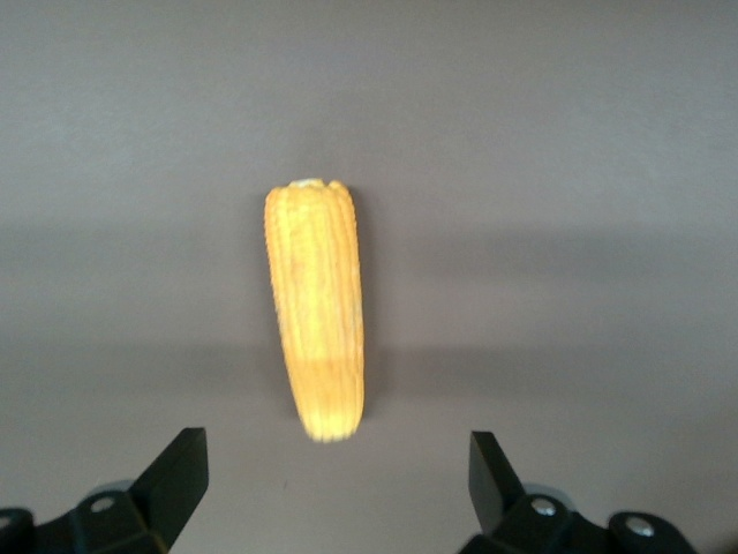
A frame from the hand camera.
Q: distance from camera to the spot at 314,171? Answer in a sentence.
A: From the lens, the spot at 314,171 is about 27.0 centimetres away.
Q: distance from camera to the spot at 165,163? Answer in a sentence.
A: From the lens, the spot at 165,163 is about 26.8 centimetres away.
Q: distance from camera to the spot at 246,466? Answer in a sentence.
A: From the lens, the spot at 246,466 is about 31.3 centimetres away.
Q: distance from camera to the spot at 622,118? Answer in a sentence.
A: From the lens, the spot at 622,118 is about 26.5 centimetres away.
